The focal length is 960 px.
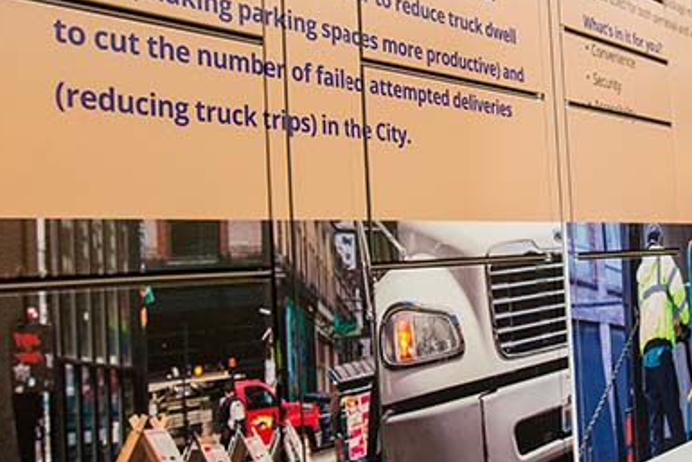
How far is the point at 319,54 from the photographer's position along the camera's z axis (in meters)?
1.03

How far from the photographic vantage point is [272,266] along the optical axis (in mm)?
964

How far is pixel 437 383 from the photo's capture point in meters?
1.15

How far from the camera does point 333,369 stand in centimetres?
103

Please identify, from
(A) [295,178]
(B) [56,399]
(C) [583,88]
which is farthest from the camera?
(C) [583,88]

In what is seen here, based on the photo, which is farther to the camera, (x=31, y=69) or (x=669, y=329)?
(x=669, y=329)

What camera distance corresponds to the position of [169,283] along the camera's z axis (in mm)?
877

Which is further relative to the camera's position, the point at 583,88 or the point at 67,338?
the point at 583,88

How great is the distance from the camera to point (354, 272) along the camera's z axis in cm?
106

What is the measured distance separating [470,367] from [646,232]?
1.83 ft

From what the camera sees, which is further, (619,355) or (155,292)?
(619,355)

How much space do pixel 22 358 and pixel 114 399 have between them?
8 centimetres

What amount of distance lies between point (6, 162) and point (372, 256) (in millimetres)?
412

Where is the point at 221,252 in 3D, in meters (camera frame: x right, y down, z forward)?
(-0.11, 0.02, 0.92)

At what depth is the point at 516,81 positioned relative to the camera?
51.7 inches

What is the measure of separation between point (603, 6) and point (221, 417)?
3.18ft

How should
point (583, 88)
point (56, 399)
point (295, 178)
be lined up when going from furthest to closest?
point (583, 88) → point (295, 178) → point (56, 399)

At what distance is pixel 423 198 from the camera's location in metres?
1.14

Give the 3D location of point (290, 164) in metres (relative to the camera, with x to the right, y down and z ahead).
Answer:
(-0.05, -0.07, 0.99)

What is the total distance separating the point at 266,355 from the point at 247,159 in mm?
189

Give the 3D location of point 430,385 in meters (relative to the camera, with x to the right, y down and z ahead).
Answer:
(0.10, 0.19, 1.15)

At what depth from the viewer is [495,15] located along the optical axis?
129 centimetres

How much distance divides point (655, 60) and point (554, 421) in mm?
708
